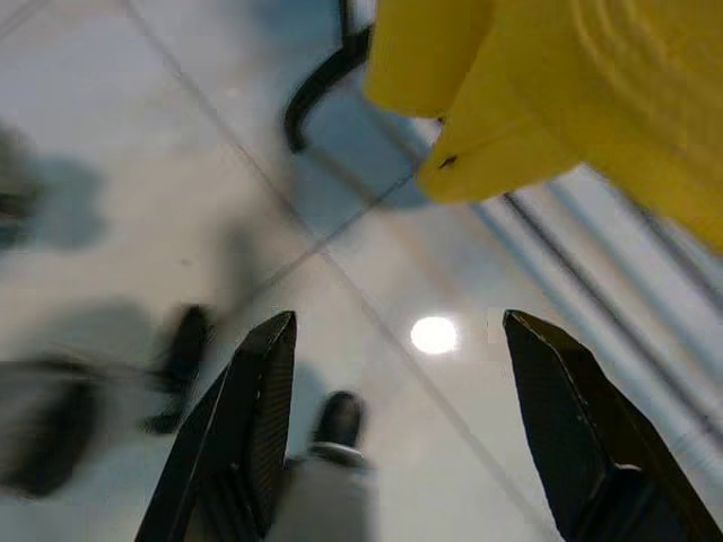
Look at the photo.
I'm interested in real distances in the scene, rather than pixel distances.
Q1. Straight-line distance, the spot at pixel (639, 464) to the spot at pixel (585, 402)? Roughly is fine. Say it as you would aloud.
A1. twelve millimetres

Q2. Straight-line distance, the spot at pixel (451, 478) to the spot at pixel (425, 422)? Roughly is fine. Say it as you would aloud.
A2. eighty-eight millimetres

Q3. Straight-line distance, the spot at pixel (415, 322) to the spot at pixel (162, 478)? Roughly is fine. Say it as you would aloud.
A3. six hundred twenty millimetres

